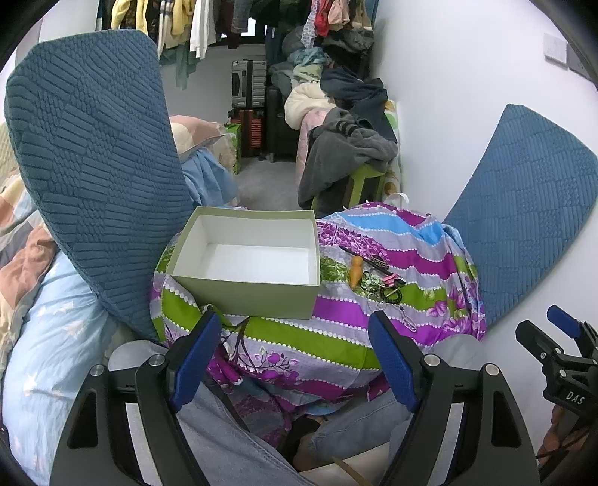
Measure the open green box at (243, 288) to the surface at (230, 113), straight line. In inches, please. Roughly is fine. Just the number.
65
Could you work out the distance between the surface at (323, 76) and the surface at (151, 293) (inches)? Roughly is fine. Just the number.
52
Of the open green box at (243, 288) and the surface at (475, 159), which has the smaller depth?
open green box at (243, 288)
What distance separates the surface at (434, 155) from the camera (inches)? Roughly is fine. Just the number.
28
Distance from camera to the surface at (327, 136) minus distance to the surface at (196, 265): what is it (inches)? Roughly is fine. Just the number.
19
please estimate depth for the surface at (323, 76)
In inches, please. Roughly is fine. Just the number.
40
